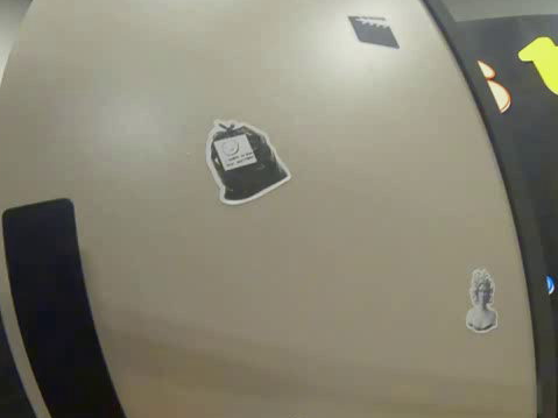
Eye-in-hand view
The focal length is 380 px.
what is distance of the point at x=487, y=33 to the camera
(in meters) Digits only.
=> 0.847
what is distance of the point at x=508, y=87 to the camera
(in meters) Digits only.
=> 0.774
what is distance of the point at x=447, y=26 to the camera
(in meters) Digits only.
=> 0.303
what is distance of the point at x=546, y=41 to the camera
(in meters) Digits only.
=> 0.752
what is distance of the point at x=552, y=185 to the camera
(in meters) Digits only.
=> 0.658
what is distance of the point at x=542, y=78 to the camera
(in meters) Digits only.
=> 0.737
